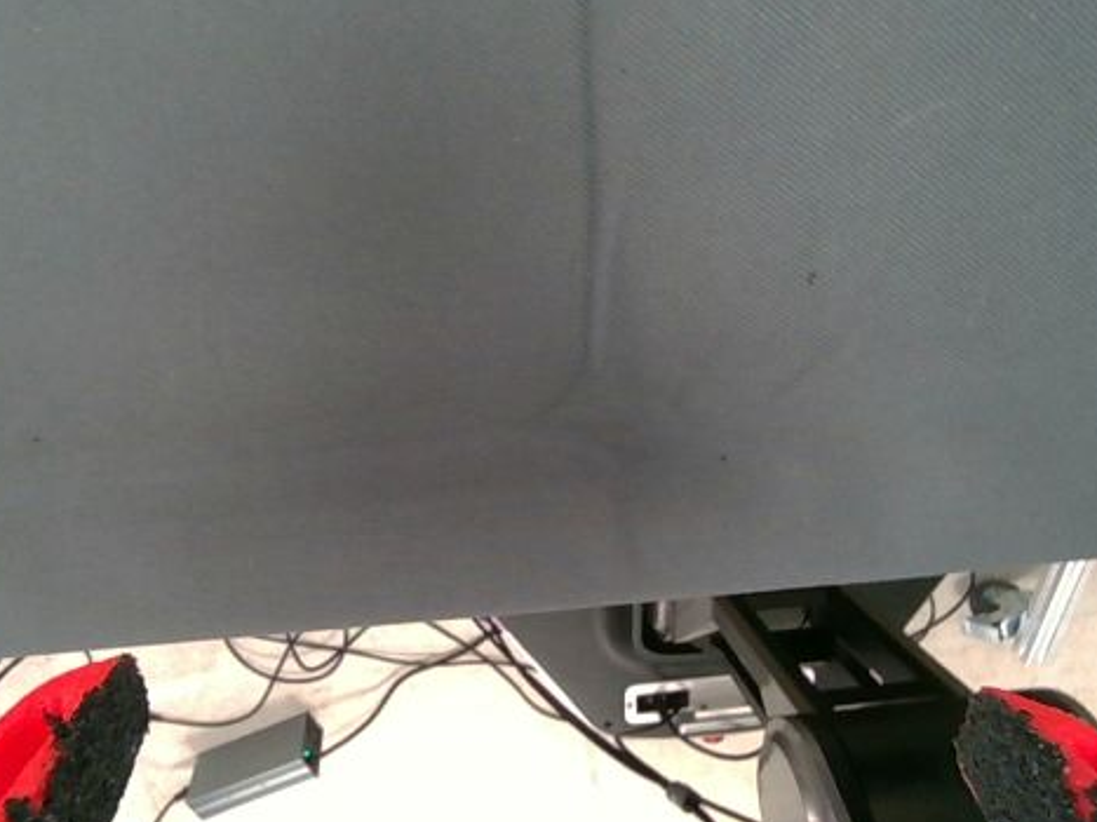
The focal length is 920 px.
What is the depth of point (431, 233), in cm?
18.6
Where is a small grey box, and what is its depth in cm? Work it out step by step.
Location: (276, 755)
Opposite edges: (188, 790), (319, 740)
Span in the image = sqrt((319 - 188)**2 + (790 - 740)**2) = 140 px
Real span ~ 21.9 cm
Depth = focal length * real span / span in the image = 920 * 21.9 / 140 = 143.9 cm
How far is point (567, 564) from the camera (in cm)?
22.9
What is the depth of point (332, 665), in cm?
136.6
